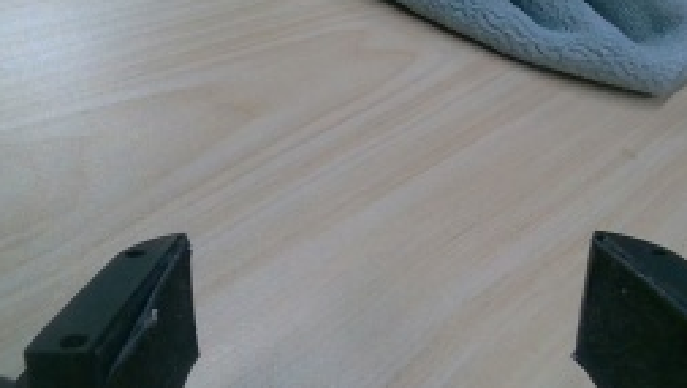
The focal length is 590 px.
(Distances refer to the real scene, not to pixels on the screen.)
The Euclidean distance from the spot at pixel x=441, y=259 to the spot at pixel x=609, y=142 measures 11 centimetres.
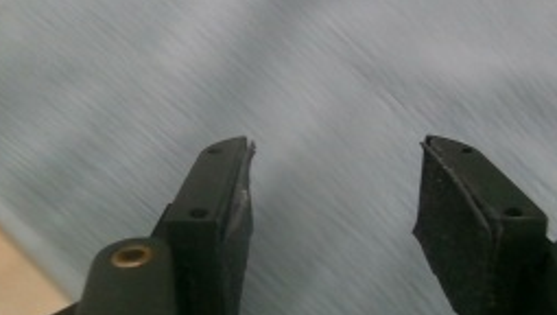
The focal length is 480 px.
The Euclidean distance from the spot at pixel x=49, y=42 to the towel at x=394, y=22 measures 14 centimetres.
